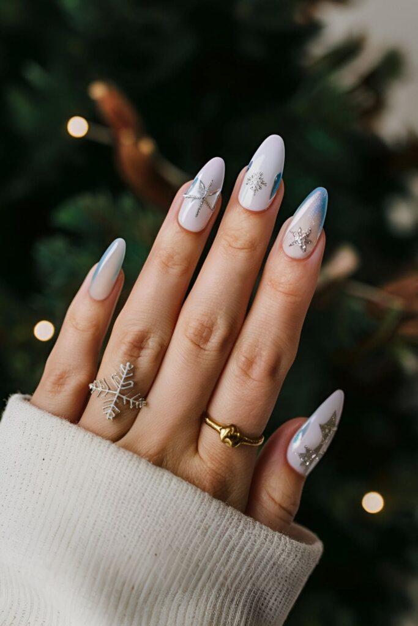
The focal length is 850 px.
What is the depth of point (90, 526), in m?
0.213
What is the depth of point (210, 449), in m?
0.232
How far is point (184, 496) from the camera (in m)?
0.214
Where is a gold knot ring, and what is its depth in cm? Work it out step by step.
Position in the image: (232, 434)
Edges: (204, 420), (260, 445)
Size in pixels = √((260 − 204)² + (445 − 420)²) = 61 px
Physical size ≈ 1.7 cm
Depth = focal length × physical size / size in pixels = 850 × 1.7 / 61 = 23.7 cm
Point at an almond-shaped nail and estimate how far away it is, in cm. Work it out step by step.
Position in the image: (316, 434)
Edges: (295, 469), (341, 391)
Size in pixels = √((341 − 295)² + (469 − 391)²) = 91 px
Physical size ≈ 2.6 cm
Depth = focal length × physical size / size in pixels = 850 × 2.6 / 91 = 24.3 cm
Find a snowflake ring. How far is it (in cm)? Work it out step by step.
Position in the image: (118, 391)
Edges: (103, 412), (133, 365)
Size in pixels = √((133 − 103)² + (412 − 365)²) = 56 px
Physical size ≈ 1.5 cm
Depth = focal length × physical size / size in pixels = 850 × 1.5 / 56 = 22.8 cm
